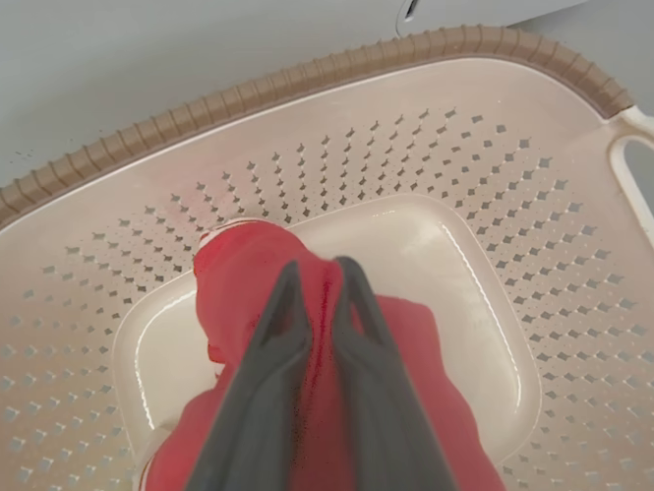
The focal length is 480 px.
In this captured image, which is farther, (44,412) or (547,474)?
(547,474)

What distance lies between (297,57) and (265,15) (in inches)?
1.81

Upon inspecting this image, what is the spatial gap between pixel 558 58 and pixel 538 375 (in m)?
0.20

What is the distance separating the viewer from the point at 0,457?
184 millimetres

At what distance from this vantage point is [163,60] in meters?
0.23

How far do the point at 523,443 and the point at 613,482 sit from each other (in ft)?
0.24

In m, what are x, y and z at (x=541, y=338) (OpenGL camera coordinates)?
(0.135, -0.059, -0.303)

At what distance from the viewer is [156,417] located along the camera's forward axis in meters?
0.29

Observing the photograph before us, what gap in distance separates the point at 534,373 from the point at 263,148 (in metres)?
0.23

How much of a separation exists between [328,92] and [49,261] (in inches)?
5.45

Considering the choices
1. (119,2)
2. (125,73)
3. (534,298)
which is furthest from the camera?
(534,298)

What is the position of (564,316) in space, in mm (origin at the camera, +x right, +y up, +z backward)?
(139, -42, -281)

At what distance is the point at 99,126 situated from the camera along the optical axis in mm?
271

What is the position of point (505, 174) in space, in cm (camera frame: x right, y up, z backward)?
(10.0, 4.0, -27.1)

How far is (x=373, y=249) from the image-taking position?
0.33m

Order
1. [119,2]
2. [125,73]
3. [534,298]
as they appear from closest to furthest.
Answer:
[119,2], [125,73], [534,298]

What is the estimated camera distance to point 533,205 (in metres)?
0.27

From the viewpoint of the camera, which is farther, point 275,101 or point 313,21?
point 313,21

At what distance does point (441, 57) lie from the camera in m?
0.20

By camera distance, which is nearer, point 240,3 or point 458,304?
point 240,3

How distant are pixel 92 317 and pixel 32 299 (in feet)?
0.15

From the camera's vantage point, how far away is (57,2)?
179 millimetres

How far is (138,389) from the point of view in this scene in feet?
0.97
